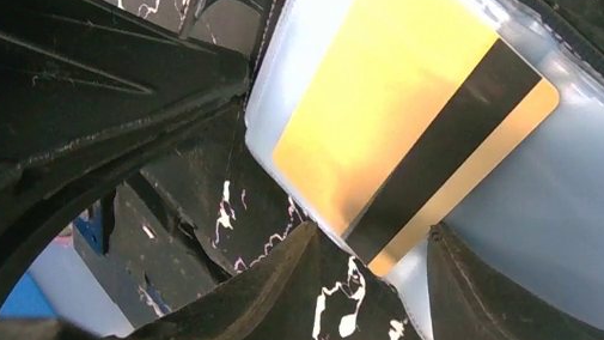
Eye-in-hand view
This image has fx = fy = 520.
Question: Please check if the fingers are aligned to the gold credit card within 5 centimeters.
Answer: Yes

